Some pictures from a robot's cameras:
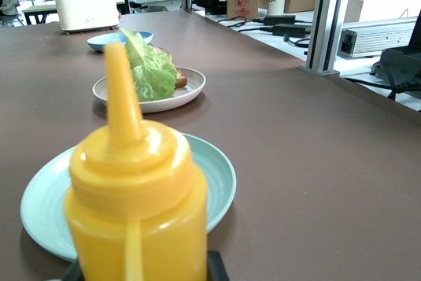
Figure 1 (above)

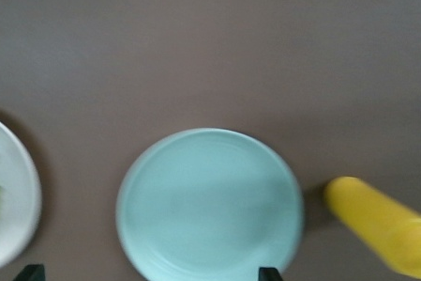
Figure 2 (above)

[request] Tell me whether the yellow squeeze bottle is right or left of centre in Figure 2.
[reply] right
